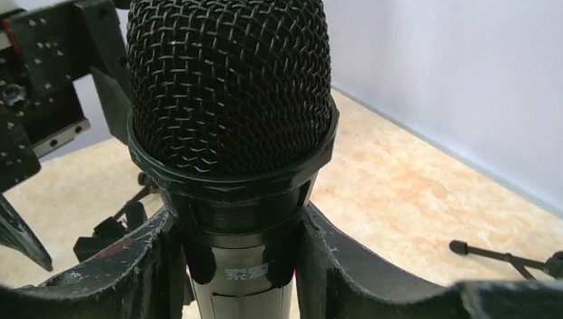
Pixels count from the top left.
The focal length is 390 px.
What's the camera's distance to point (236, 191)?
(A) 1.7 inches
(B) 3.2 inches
B
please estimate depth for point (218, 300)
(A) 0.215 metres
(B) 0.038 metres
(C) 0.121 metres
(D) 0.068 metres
C
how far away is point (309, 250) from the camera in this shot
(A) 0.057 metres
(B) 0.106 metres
B
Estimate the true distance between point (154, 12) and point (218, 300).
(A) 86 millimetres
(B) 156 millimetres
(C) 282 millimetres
A
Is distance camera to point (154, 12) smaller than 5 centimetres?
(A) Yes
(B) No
B
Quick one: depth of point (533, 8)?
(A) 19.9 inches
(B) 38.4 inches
A
